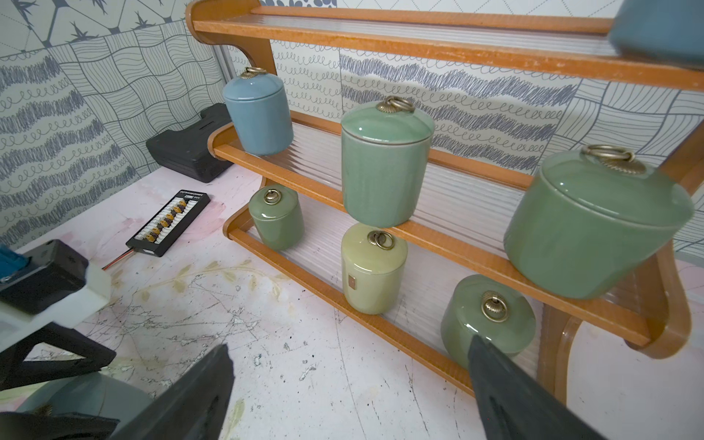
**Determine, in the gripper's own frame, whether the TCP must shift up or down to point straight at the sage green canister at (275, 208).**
down

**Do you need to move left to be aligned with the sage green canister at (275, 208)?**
Yes

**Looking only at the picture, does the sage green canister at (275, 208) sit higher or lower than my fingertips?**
Higher

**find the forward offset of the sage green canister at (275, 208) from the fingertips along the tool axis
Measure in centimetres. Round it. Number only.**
26

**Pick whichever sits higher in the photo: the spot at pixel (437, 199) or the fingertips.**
The spot at pixel (437, 199)

